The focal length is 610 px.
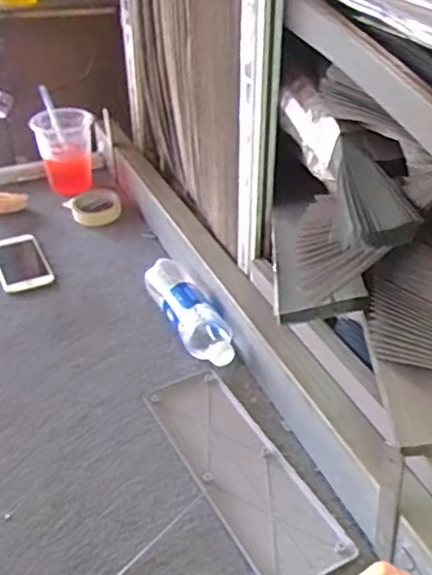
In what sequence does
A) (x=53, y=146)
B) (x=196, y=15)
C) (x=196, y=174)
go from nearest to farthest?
(x=196, y=15) → (x=196, y=174) → (x=53, y=146)

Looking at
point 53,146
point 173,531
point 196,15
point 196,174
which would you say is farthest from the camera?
point 53,146

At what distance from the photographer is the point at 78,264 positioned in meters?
1.035

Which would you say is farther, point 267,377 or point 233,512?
point 267,377

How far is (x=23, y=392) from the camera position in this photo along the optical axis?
0.807 m

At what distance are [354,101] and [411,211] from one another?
0.142 metres

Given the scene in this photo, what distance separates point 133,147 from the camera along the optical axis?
1.265 meters

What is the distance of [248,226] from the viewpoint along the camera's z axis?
2.690 feet

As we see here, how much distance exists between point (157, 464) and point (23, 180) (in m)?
0.898

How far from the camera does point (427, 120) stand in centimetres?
48.0

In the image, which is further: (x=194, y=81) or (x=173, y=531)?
(x=194, y=81)

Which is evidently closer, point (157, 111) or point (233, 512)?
point (233, 512)

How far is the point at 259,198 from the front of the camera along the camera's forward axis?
2.575ft

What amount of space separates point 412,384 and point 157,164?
756 mm

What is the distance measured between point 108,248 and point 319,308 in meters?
0.525

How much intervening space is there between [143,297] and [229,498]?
15.27 inches

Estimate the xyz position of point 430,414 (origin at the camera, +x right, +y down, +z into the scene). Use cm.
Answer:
(18.8, 11.2, 54.5)

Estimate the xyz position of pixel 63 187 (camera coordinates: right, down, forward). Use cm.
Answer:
(-32.2, -21.2, 129.5)

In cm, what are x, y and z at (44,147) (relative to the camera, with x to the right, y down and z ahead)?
(-36.1, -29.4, 129.3)

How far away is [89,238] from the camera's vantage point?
110.3 centimetres

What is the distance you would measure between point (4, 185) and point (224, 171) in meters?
0.668

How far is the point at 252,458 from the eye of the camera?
69.3 cm

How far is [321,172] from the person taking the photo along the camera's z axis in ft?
2.153
